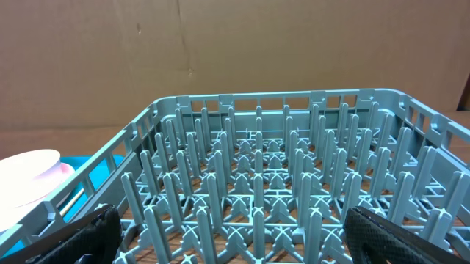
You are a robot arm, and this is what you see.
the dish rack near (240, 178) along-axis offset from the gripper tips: 22.4 centimetres
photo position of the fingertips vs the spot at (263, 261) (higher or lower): Higher
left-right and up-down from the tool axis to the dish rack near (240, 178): Right: 1.0 centimetres, then down: 14.2 centimetres
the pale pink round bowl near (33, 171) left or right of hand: Left
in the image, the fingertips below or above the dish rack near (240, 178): Below
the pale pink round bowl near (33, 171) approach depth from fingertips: 25.5 centimetres
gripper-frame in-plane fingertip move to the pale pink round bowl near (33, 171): Left: 33.5 centimetres, then down: 15.5 centimetres
